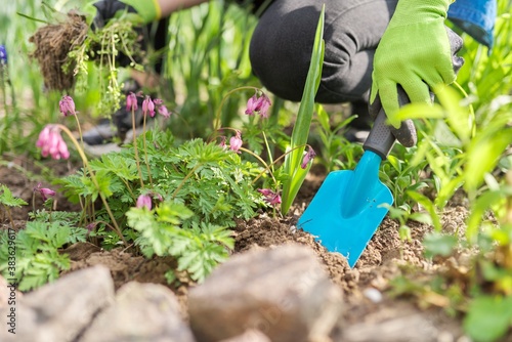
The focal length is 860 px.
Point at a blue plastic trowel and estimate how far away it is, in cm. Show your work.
Location: (353, 200)
Edge pixels: (329, 249), (384, 114)
Size in pixels = sqrt((384 - 329)^2 + (249 - 114)^2) = 146 px
Physical size ≈ 19.2 cm
Depth = focal length * physical size / size in pixels = 860 * 19.2 / 146 = 113.1 cm
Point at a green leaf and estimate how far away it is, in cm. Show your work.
Location: (303, 122)
Edge pixels: (285, 212), (324, 5)
Size in pixels = sqrt((324 - 285)^2 + (212 - 5)^2) = 211 px
Physical size ≈ 27.7 cm
Depth = focal length * physical size / size in pixels = 860 * 27.7 / 211 = 112.9 cm
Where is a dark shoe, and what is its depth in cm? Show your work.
Location: (116, 122)
Edge pixels: (90, 145), (141, 97)
Size in pixels = sqrt((141 - 90)^2 + (145 - 97)^2) = 70 px
Physical size ≈ 11.8 cm
Depth = focal length * physical size / size in pixels = 860 * 11.8 / 70 = 145.0 cm
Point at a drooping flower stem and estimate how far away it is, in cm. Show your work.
Location: (94, 181)
Edge pixels: (59, 124), (126, 244)
Size in pixels = sqrt((126 - 59)^2 + (244 - 124)^2) = 137 px
Physical size ≈ 15.8 cm
Depth = focal length * physical size / size in pixels = 860 * 15.8 / 137 = 99.2 cm
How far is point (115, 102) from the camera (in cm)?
127.1
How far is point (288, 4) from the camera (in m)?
1.299
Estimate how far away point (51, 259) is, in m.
0.972
